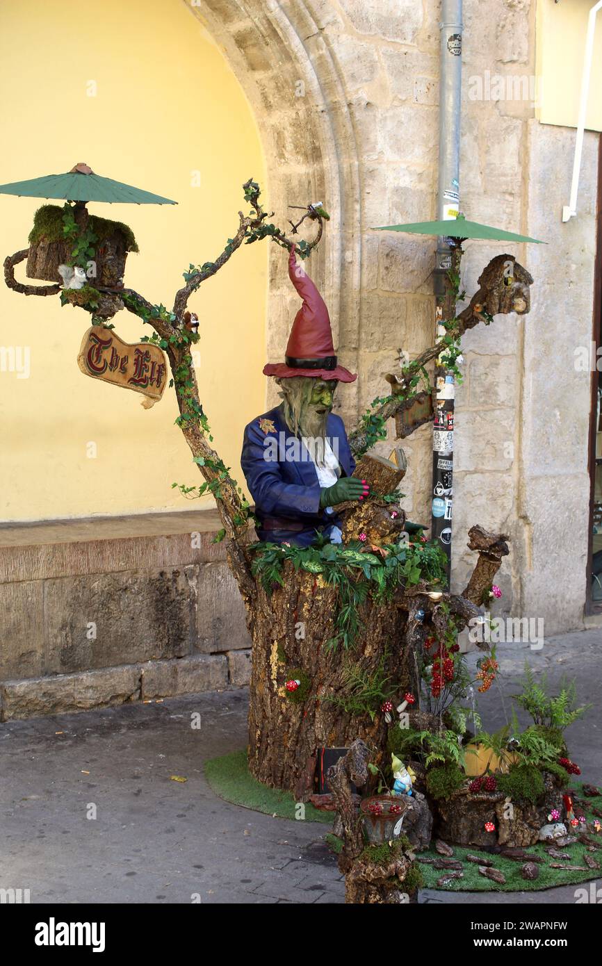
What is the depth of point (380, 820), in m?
3.719
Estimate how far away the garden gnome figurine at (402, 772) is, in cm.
437.9
